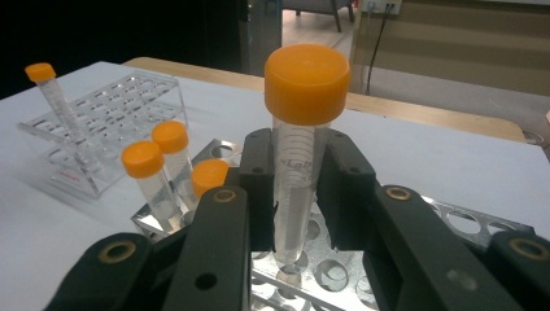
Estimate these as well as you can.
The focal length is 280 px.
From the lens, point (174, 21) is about 129.3 cm away.
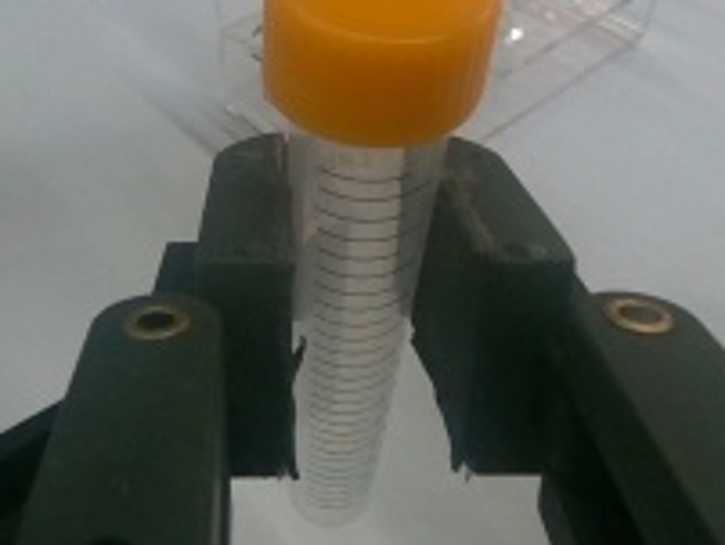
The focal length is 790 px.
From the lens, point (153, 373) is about 6.6 cm away.
